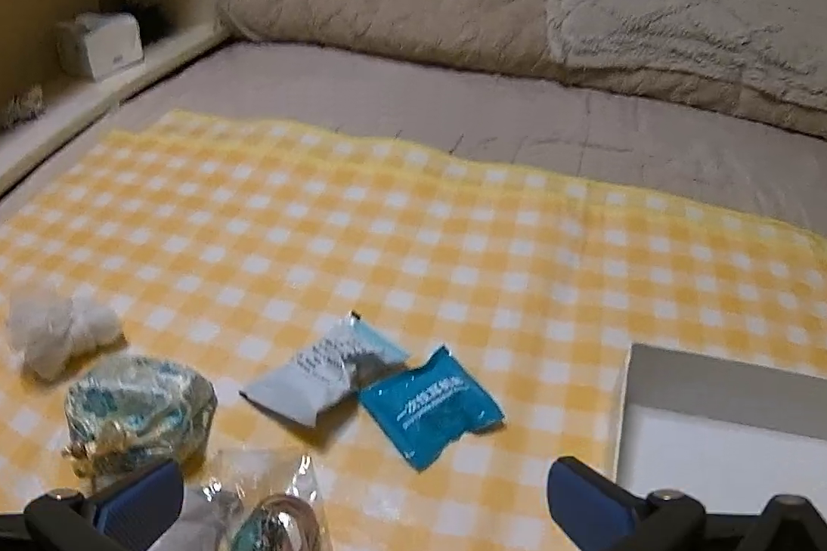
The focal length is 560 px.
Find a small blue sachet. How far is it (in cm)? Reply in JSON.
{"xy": [431, 406], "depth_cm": 32.4}
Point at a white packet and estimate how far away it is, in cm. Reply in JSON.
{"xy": [351, 355], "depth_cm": 34.4}
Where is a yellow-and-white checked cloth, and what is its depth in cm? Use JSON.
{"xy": [229, 242], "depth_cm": 46.1}
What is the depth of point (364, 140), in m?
0.572
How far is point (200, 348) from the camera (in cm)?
37.8
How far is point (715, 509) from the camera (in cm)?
26.3
